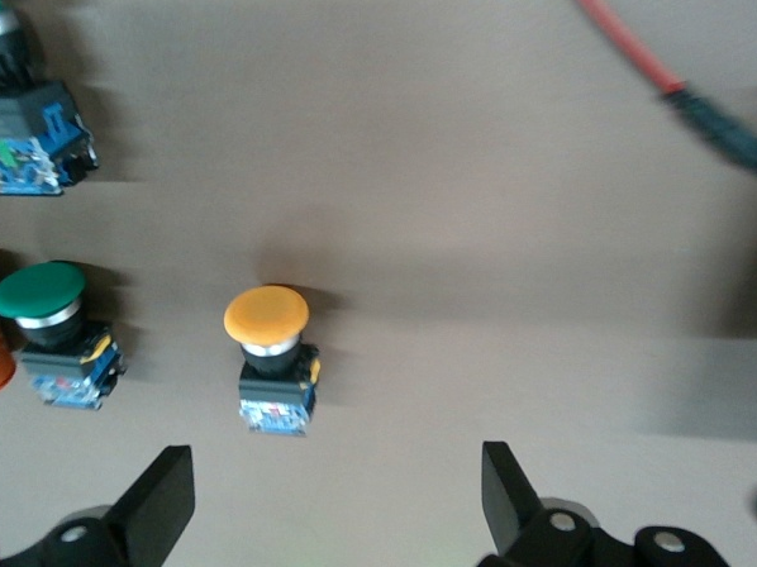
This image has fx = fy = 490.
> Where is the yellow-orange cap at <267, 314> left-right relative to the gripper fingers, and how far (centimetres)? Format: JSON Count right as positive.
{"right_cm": -3.7}
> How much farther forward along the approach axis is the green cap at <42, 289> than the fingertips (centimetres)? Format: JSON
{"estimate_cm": 7.5}
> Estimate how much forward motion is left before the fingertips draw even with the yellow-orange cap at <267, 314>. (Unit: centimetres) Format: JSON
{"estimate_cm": 6.4}
